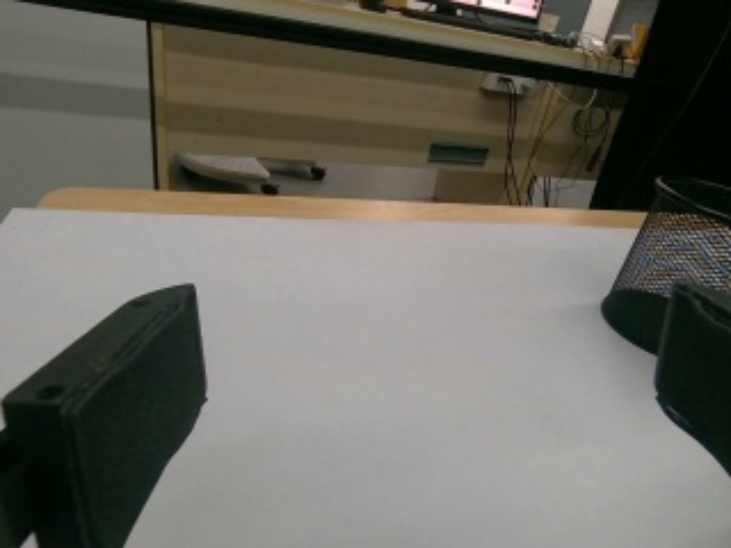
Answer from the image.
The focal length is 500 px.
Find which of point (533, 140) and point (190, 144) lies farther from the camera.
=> point (533, 140)
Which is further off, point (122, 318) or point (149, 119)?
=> point (149, 119)
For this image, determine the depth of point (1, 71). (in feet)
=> 3.6 feet
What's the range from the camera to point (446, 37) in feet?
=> 4.3 feet
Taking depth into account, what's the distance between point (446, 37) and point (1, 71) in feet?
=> 3.5 feet
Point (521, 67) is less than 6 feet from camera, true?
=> yes
